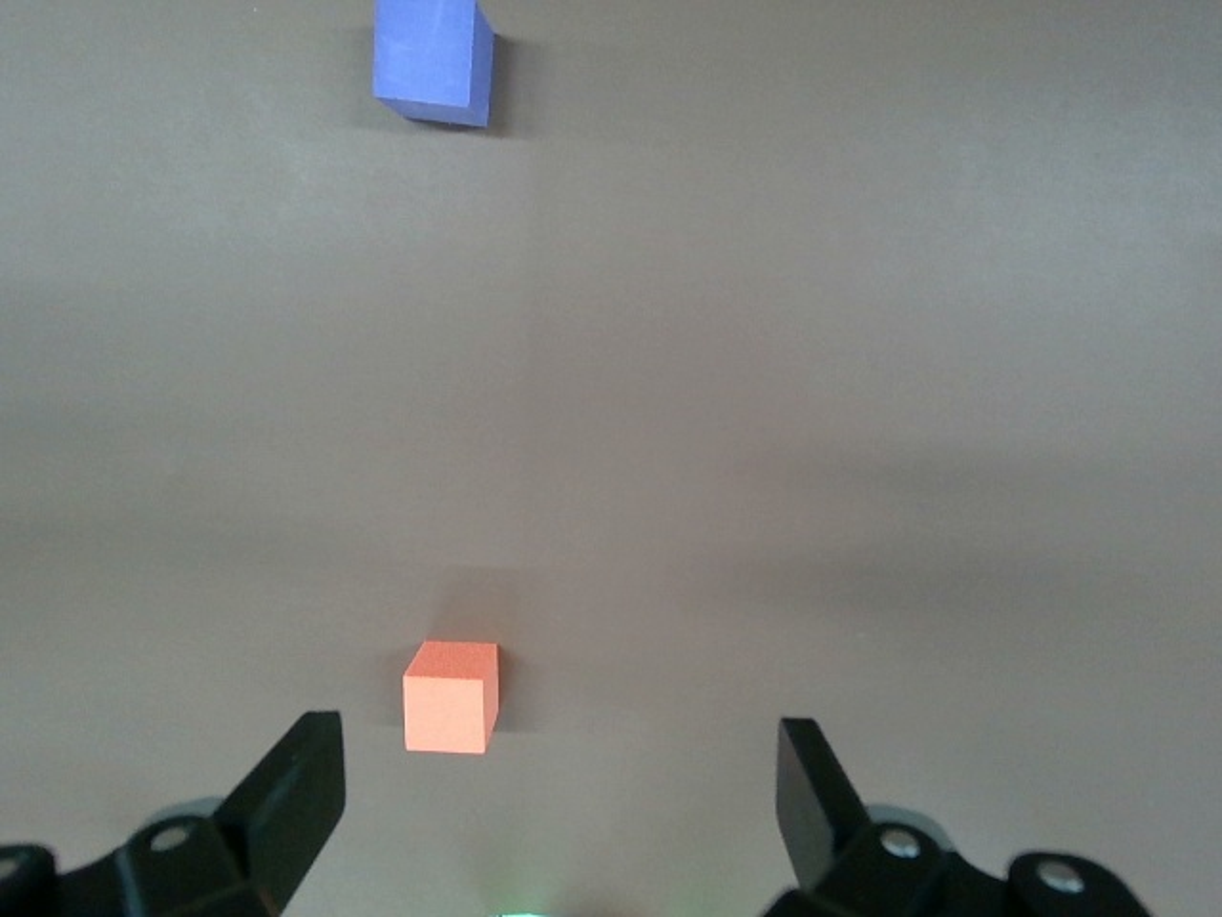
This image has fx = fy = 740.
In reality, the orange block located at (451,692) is 71 millimetres wide.
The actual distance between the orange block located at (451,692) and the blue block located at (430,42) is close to 440 millimetres.
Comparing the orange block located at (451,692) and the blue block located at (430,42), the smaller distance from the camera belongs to the blue block.
